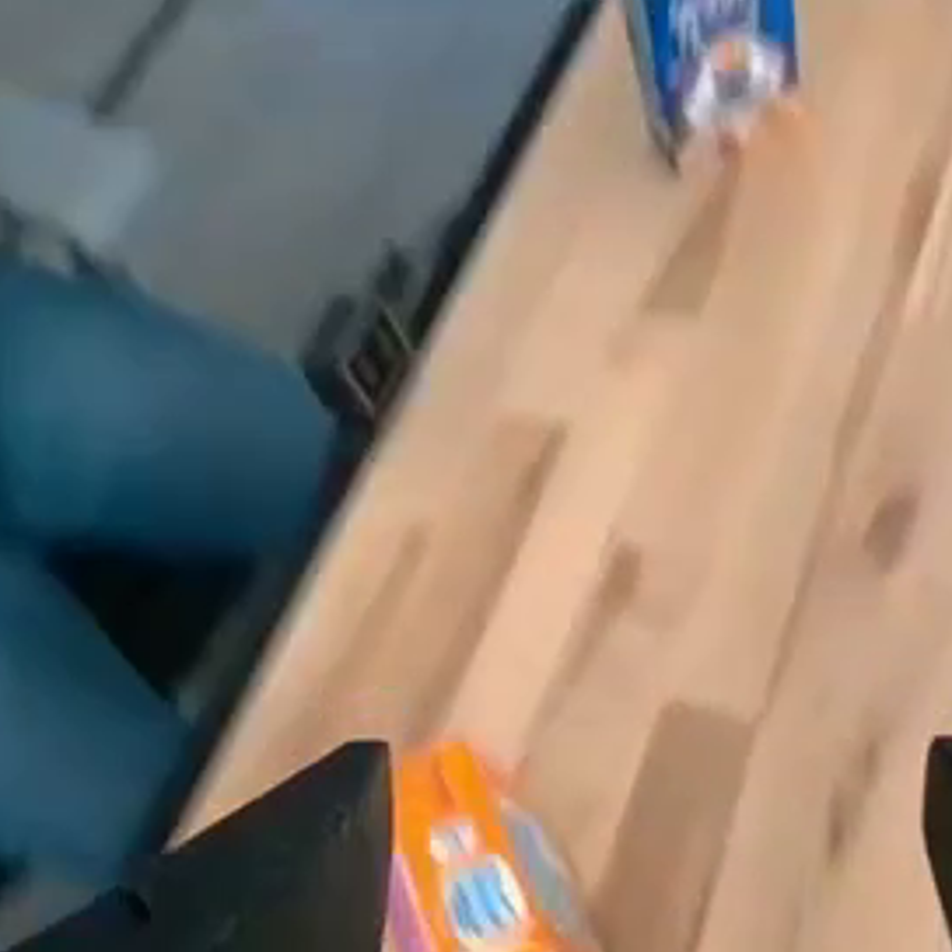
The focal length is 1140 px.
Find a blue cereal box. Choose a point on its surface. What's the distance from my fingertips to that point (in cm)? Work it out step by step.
Where the fingertips would meet: at (673, 782), depth ≈ 10.9 cm
Blue cereal box: at (694, 26), depth ≈ 53.5 cm
Forward = object depth - fingertip depth = 53.5 - 10.9 = 42.6 cm
Right of the fingertips ≈ 5.2 cm
Down from the fingertips ≈ -28.5 cm
Distance = √(forward² + right² + down²) = √(42.6² + 5.2² + (-28.5)²) = 51.5 cm
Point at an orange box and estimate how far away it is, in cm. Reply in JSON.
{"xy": [491, 936], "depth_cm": 31.2}
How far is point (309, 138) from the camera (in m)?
1.806
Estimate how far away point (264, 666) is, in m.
0.523
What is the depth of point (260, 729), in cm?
50.8
